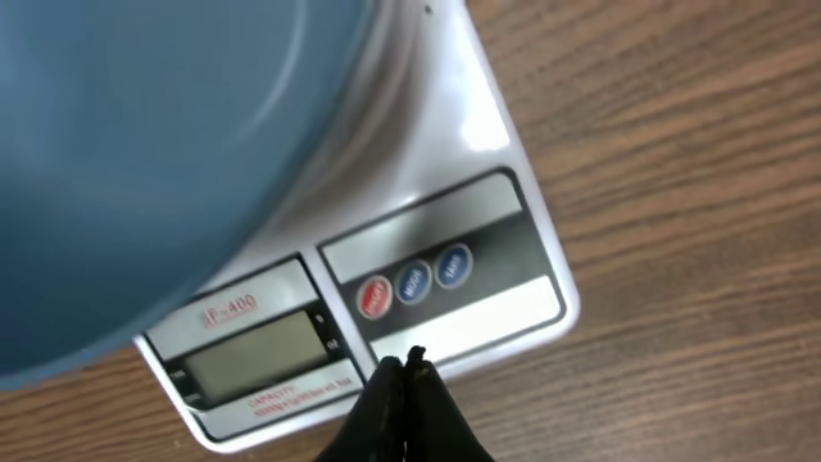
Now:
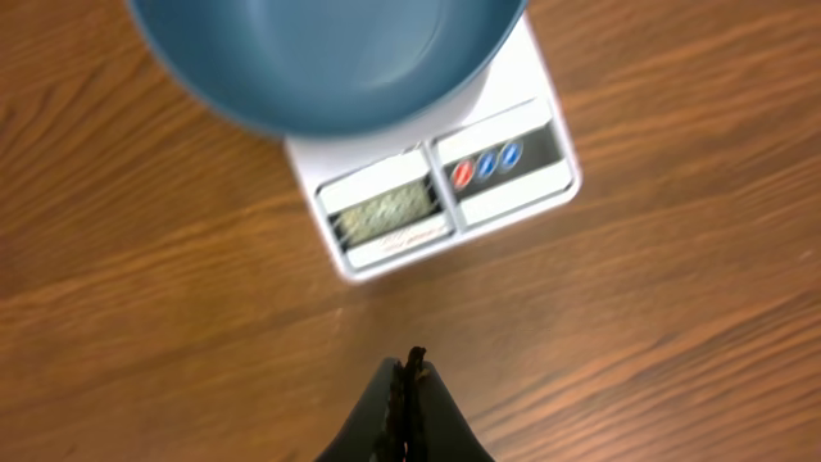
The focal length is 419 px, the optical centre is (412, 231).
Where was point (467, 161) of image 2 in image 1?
[380, 278]
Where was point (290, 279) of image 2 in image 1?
[139, 434]
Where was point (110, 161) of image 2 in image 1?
out of view
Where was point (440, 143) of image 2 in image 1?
[330, 250]
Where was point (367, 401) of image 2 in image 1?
on the gripper
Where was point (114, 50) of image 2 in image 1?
out of view
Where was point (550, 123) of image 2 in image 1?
[522, 214]
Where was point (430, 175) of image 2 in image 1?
[317, 302]
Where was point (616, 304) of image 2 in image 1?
out of view
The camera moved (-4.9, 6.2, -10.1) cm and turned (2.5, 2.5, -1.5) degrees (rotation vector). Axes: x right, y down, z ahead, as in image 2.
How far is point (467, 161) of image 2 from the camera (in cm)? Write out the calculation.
In image 1: (380, 278)
Lens distortion: small
Corrected for the turn = (380, 278) rotated by (-2.5, -2.5, 1.5) degrees = (360, 296)
Parallax in y = 296 - 161 = 135 px
Pixels from centre = 296 - 231 = 65 px
Depth = (focal length · move down - pixels from centre · move ahead) / parallax = (419 · 6.2 - 65 · (-10.1)) / 135 = (2597.8 - (-656.5)) / 135 = 3254.3 / 135 = 24.1 cm
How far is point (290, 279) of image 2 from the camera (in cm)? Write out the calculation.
In image 1: (139, 434)
Lens distortion: small
Corrected for the turn = (139, 434) rotated by (-2.5, -2.5, 1.5) degrees = (100, 456)
Parallax in x = 100 - 290 = -190 px
Pixels from centre = 100 - 412 = -312 px
Depth = (focal length · move right - pixels from centre · move ahead) / parallax = (419 · (-4.9) - (-312) · (-10.1)) / (-190) = (-2053.1 - 3151.2) / (-190) = -5204.3 / (-190) = 27.4 cm
